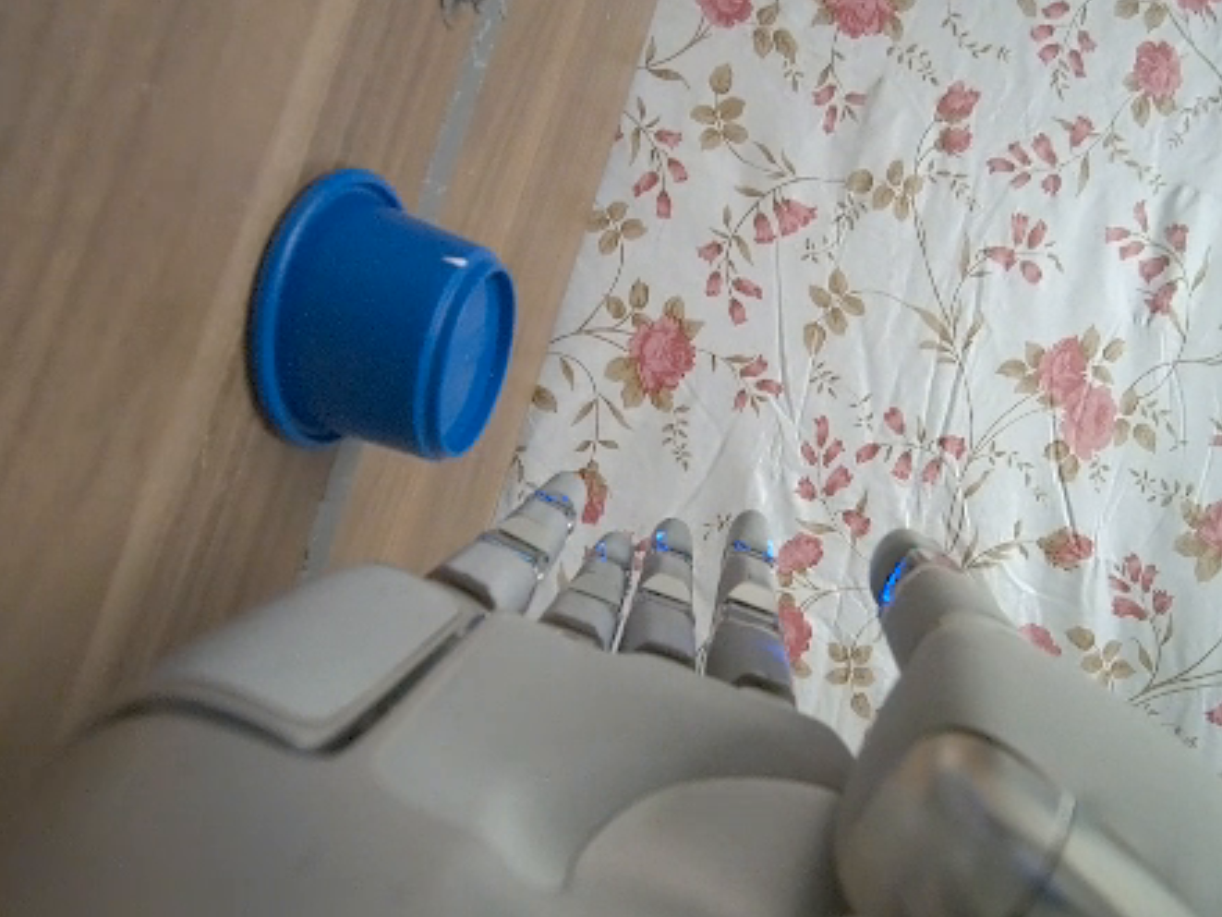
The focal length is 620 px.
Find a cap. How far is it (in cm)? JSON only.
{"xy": [375, 317], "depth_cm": 16.7}
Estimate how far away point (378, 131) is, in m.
0.190
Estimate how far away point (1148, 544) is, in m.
0.557
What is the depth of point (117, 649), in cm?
15.0
